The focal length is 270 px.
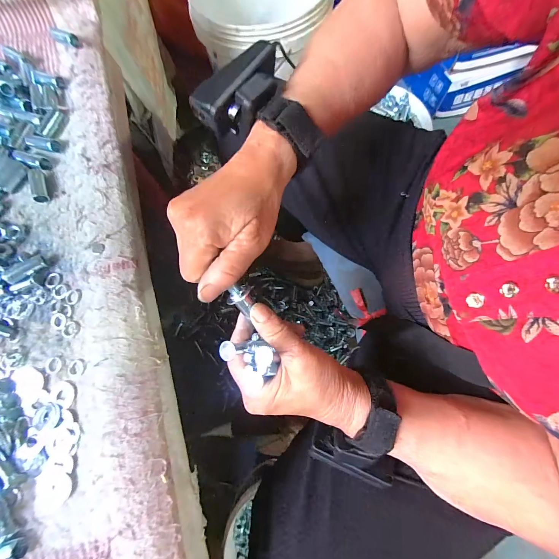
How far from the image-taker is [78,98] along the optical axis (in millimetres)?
308

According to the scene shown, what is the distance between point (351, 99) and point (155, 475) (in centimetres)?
33.2

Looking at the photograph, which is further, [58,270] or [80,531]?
[58,270]

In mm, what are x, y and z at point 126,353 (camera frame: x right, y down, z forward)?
(-129, 63, 231)

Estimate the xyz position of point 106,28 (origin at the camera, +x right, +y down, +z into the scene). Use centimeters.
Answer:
(-25.9, -37.5, 40.8)

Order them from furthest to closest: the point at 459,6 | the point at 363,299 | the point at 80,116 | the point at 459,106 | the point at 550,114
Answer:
the point at 459,106 → the point at 363,299 → the point at 80,116 → the point at 459,6 → the point at 550,114

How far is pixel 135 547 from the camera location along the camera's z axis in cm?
18.8

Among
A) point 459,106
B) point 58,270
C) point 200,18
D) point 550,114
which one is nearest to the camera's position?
point 550,114

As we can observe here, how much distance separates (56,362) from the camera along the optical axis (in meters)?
0.23

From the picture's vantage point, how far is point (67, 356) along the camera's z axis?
236 millimetres

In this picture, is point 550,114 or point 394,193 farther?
point 394,193

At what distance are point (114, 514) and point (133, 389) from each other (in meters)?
0.08

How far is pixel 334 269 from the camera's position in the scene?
45.5 centimetres

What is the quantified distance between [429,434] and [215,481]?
59.3 cm

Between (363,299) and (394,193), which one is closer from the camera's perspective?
(394,193)

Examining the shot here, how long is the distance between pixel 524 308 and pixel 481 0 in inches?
7.84

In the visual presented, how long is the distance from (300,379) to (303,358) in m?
0.02

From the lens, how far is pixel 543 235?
17.4 cm

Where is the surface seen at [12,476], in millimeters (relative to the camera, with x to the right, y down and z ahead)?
(-203, 150, 207)

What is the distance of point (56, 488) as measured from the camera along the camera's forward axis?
0.683 feet

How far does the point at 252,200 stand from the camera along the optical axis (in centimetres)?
18.1

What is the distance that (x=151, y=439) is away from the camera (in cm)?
21.3

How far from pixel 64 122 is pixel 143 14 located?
19.01 inches
